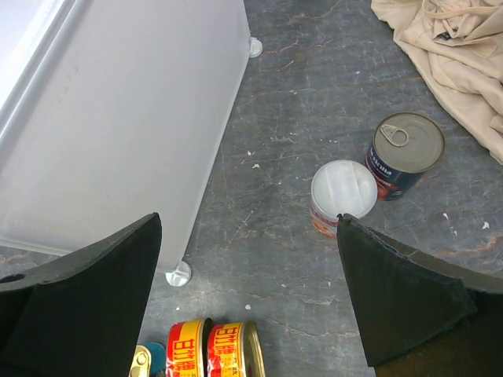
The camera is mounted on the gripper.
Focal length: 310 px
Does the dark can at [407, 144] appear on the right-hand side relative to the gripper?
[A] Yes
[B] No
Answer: A
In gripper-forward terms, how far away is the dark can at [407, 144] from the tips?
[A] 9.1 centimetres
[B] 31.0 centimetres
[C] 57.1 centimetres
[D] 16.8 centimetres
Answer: D
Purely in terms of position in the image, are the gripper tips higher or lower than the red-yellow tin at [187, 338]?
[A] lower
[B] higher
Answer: B
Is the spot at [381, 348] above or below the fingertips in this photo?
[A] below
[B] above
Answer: A
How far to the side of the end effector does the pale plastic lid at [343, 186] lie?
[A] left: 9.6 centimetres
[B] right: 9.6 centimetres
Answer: B
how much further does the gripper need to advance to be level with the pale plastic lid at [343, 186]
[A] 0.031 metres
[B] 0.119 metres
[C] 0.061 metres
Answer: B
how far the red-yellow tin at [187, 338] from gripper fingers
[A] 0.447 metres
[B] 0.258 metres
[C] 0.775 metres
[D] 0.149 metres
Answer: B
